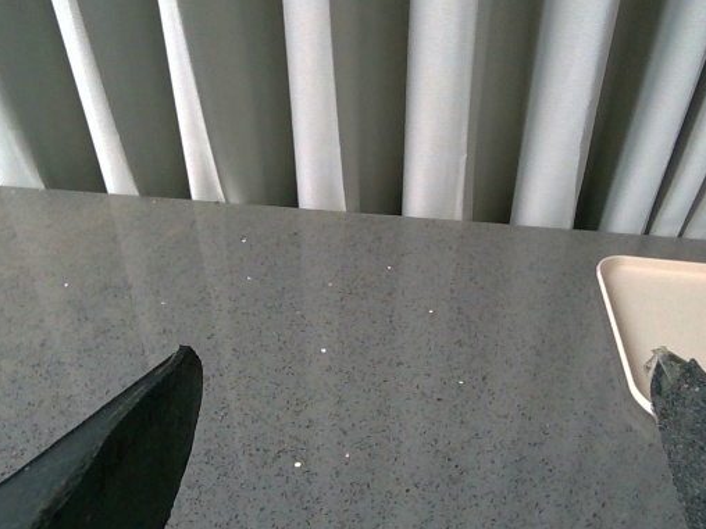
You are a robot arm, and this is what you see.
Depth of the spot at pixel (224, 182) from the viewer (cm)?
67.3 centimetres.

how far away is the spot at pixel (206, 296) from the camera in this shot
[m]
0.528 metres.

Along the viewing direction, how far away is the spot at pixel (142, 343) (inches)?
18.7 inches.

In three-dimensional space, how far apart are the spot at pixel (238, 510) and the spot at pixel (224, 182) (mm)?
424 millimetres.

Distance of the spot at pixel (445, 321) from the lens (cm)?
49.4 centimetres.

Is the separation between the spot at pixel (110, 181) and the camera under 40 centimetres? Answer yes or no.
No.

